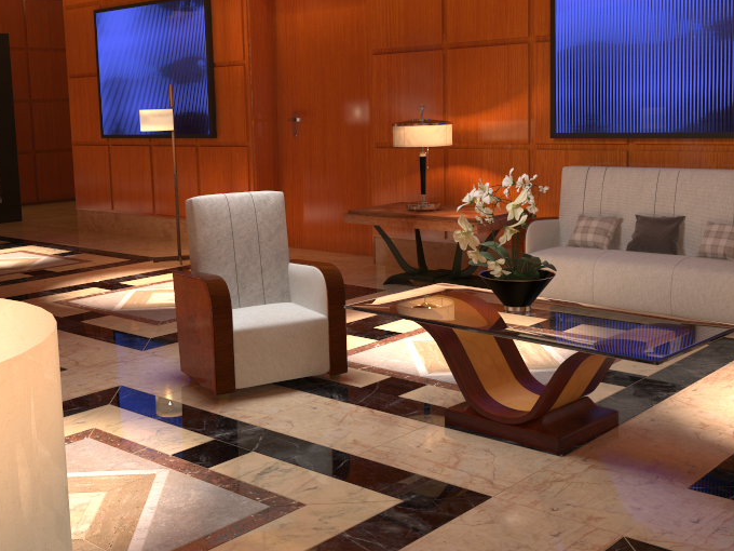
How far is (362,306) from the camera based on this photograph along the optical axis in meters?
4.45

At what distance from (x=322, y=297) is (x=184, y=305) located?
2.34 feet

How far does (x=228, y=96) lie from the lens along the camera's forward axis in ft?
31.1

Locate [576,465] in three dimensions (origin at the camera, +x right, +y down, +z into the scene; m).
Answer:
(0.82, 0.74, 3.80)

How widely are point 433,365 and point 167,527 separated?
2.25 m

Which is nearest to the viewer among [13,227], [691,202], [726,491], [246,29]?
[726,491]

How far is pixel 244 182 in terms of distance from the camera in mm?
9501

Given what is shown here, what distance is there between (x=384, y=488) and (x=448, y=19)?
497 centimetres

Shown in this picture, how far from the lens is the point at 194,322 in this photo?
4792 millimetres

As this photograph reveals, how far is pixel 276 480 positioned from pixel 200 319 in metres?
1.27

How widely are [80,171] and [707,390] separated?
28.2 feet

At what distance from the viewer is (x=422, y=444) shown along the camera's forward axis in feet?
13.3

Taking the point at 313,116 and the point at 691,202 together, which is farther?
the point at 313,116

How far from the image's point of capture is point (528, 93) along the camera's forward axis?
7.27 meters

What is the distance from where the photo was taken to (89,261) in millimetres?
9122

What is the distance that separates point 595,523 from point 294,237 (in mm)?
6697

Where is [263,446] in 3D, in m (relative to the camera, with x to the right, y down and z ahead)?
(-0.44, 0.72, 4.05)

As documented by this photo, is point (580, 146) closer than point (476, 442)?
No

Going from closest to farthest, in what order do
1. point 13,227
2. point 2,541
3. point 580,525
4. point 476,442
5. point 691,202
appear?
point 2,541 < point 580,525 < point 476,442 < point 691,202 < point 13,227

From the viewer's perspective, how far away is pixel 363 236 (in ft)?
29.8

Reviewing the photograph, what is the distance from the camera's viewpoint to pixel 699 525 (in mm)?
3254

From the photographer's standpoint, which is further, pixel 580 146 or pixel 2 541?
pixel 580 146

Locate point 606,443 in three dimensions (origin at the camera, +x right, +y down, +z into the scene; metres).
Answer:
(0.99, 0.69, 4.03)
